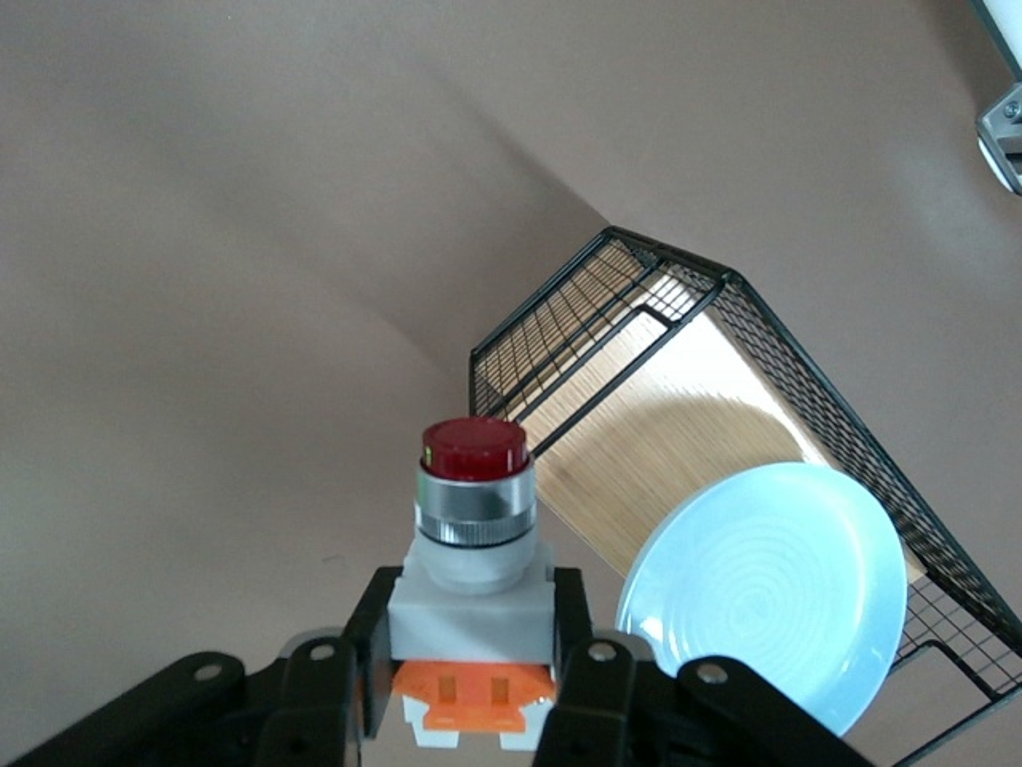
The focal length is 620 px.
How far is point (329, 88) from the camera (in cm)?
44.9
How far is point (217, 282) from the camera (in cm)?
48.9
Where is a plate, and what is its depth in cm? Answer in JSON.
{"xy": [775, 571], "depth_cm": 35.5}
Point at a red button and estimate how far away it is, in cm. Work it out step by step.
Position in the image: (473, 448)
Edge pixels: (423, 449), (526, 449)
Apparent size = 526 − 423 = 103 px
Real size ≈ 2.2 cm
Depth = focal length × real size ÷ apparent size = 620 × 2.2 ÷ 103 = 13.2 cm
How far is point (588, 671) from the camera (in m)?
0.11
